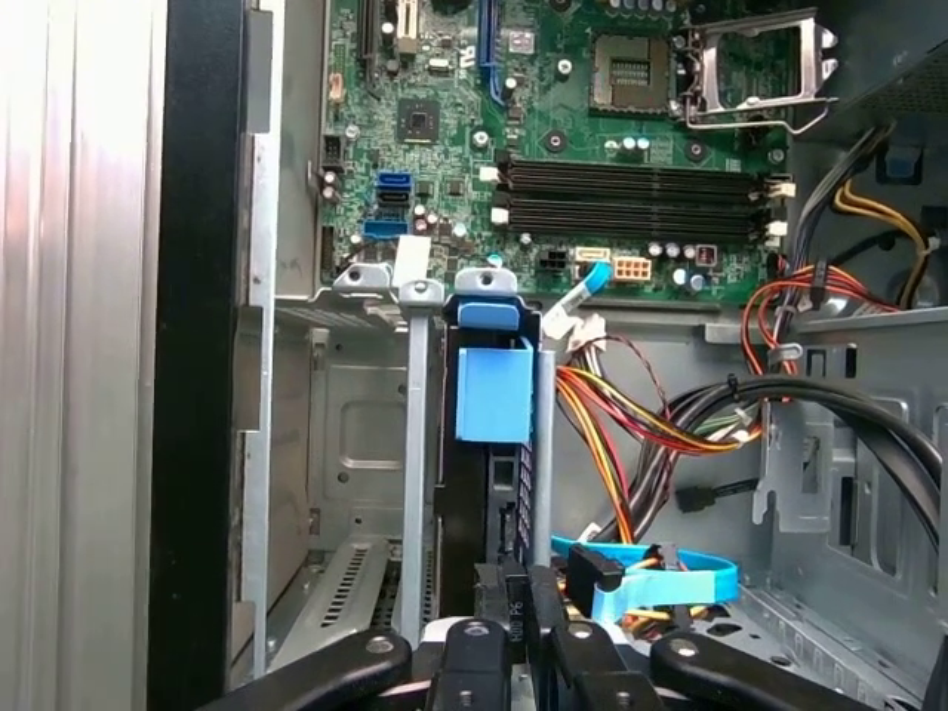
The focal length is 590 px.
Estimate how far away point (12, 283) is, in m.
0.308
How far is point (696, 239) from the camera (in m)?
0.300
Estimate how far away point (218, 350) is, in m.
0.142
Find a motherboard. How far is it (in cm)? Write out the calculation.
Location: (511, 132)
Edge pixels: (322, 151), (785, 151)
Apparent size = 785 - 322 = 463 px
Real size ≈ 24.0 cm
Depth = focal length × real size / apparent size = 590 × 24.0 / 463 = 30.6 cm
